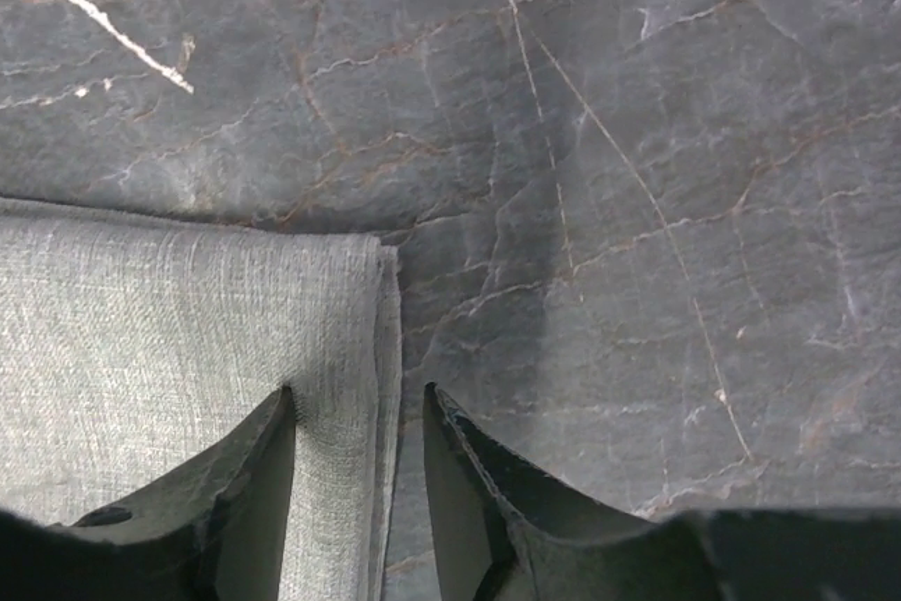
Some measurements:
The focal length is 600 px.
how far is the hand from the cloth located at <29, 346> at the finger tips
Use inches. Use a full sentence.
Measured at the fingertips, my distance to the cloth located at <29, 346> is 3.6 in.
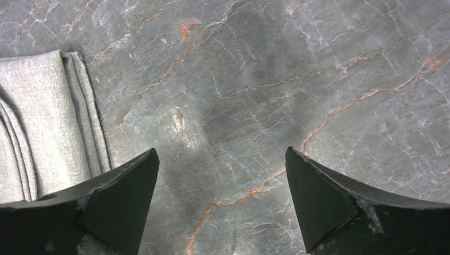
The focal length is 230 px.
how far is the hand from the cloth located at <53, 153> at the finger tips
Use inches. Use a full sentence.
Measured at the fingertips, my distance to the cloth located at <53, 153> is 7.1 in.
